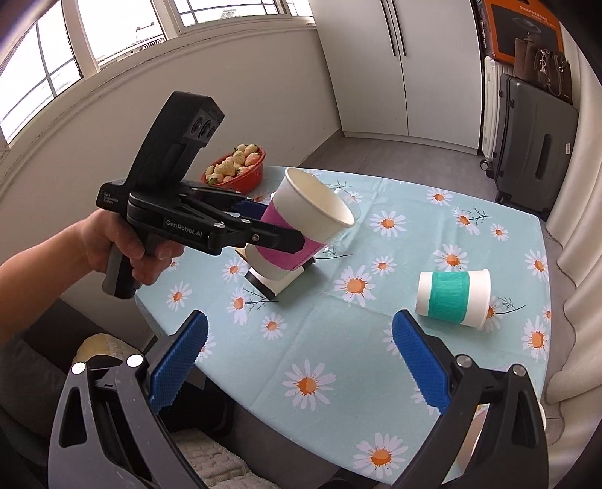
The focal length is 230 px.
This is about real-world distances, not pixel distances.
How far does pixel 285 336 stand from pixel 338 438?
15.9 cm

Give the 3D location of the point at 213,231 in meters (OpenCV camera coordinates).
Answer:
(-0.052, -0.011, 0.134)

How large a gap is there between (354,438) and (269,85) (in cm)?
129.7

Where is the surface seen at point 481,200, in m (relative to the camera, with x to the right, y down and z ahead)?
(0.370, -0.100, 0.352)

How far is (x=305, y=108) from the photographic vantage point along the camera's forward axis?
1.22 metres

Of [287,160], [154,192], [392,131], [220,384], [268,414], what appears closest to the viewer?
[154,192]

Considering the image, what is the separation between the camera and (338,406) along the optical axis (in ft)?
0.74

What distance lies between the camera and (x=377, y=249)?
35.9 centimetres

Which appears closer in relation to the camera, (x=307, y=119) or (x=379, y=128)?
(x=307, y=119)

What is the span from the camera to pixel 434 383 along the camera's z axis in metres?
0.07

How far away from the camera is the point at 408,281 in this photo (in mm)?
305

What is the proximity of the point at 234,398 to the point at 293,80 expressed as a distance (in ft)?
4.63

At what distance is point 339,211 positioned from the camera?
0.19 meters

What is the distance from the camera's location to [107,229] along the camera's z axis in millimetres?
137

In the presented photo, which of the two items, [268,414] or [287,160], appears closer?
[268,414]

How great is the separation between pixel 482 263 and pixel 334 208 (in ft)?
0.92

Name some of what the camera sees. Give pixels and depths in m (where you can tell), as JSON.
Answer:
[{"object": "light blue daisy cloth", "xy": [338, 331], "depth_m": 0.290}, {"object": "green band", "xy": [453, 297]}]

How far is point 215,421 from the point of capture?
0.51 m
